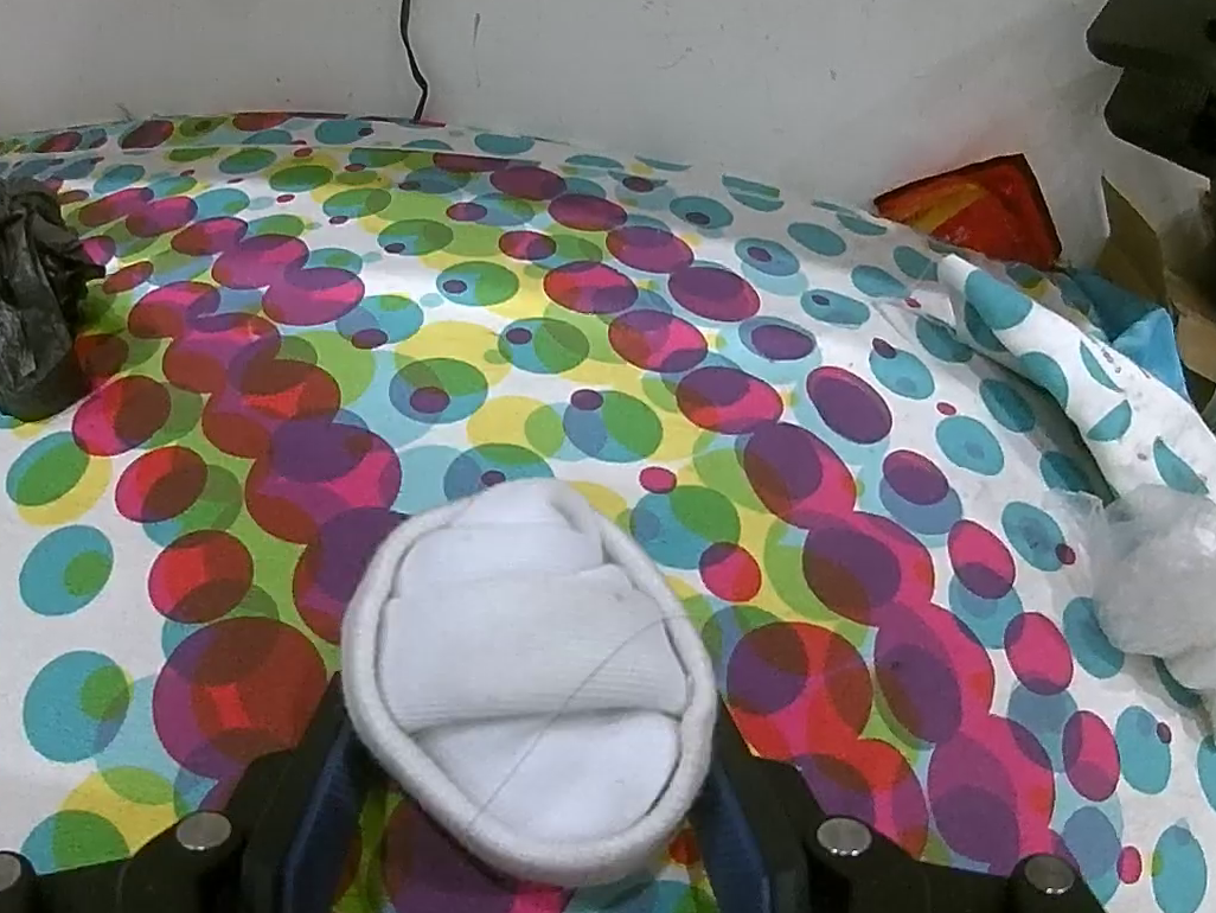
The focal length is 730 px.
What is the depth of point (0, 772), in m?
0.109
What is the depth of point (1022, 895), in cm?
5.9
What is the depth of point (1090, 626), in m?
0.146
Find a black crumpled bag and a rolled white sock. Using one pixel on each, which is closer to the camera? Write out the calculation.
Black crumpled bag: pixel (6, 298), depth ≈ 15.6 cm
Rolled white sock: pixel (528, 689), depth ≈ 8.9 cm
Compare the depths: 8.9 < 15.6
Answer: rolled white sock
